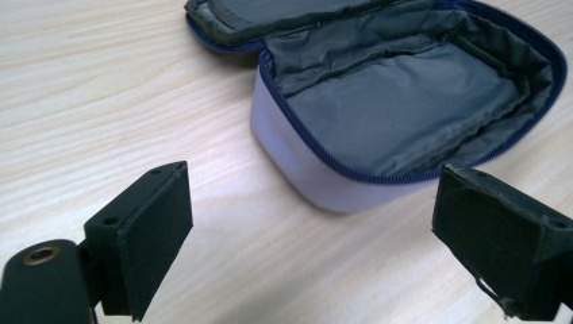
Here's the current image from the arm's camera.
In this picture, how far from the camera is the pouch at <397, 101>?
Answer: 8.6 in
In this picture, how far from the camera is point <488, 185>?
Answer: 3.1 in
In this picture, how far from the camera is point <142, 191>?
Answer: 3.1 in
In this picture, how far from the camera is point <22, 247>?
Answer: 5.5 in
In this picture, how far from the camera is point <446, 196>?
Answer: 3.5 in
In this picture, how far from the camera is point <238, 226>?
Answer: 6.3 in
